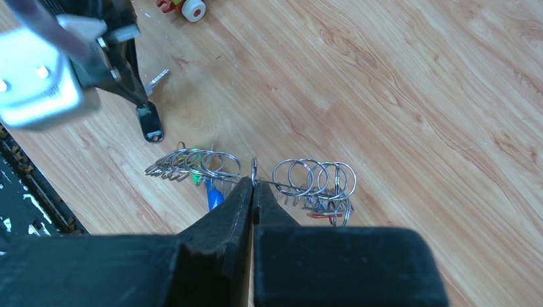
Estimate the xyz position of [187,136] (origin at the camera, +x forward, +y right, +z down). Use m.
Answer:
(0.328, -0.097, -0.020)

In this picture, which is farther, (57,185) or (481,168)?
(481,168)

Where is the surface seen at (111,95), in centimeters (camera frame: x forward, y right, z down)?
(33.1, -18.9, -6.9)

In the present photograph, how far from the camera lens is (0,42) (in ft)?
0.438

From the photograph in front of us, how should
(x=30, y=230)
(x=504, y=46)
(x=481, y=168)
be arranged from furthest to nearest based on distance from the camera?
1. (x=504, y=46)
2. (x=481, y=168)
3. (x=30, y=230)

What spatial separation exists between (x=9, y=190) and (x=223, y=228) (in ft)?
1.184

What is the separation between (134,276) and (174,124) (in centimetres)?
31.7

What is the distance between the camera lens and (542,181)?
1.112 ft

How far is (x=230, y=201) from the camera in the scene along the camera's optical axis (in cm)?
11.2

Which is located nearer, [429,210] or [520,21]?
[429,210]

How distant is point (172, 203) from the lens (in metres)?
0.316

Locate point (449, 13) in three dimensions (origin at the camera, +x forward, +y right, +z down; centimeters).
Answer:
(36.5, 22.8, -17.9)

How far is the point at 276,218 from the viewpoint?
0.299 feet

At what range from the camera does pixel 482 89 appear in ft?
1.154

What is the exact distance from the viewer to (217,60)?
0.342 metres

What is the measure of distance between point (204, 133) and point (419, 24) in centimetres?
30.1

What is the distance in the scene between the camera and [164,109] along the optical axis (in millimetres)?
331

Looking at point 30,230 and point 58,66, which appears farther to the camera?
point 30,230

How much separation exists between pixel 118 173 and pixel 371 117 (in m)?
0.300

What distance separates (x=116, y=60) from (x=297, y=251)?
0.707 feet

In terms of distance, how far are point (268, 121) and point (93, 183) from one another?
0.689ft

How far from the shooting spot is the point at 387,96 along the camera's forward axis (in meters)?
0.345

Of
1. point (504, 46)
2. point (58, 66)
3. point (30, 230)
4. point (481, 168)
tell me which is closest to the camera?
point (58, 66)
